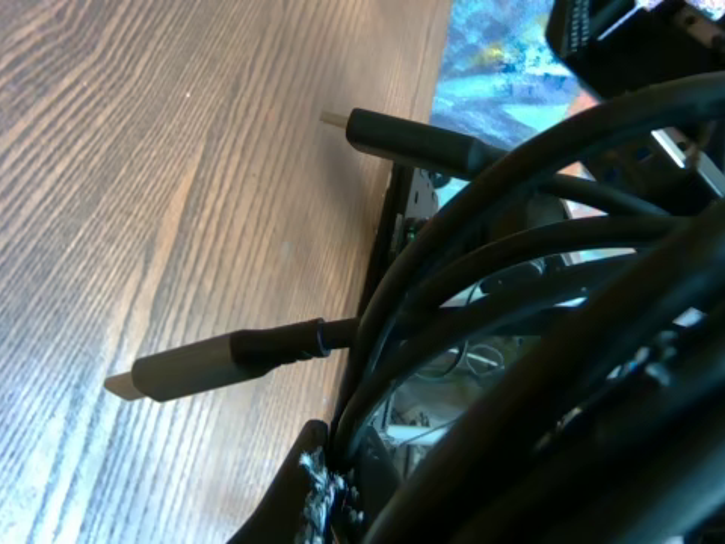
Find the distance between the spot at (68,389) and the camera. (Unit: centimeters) approximately 20.2 cm
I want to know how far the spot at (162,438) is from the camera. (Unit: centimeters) approximately 24.2 cm
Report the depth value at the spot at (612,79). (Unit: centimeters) approximately 27.1 cm
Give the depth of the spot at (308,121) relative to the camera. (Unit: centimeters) approximately 38.3 cm
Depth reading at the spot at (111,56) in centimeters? approximately 23.1 cm
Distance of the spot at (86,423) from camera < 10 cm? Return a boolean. false
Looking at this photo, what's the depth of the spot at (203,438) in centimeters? approximately 26.5 cm
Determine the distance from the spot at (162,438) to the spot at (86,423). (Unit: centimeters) approximately 4.3 cm
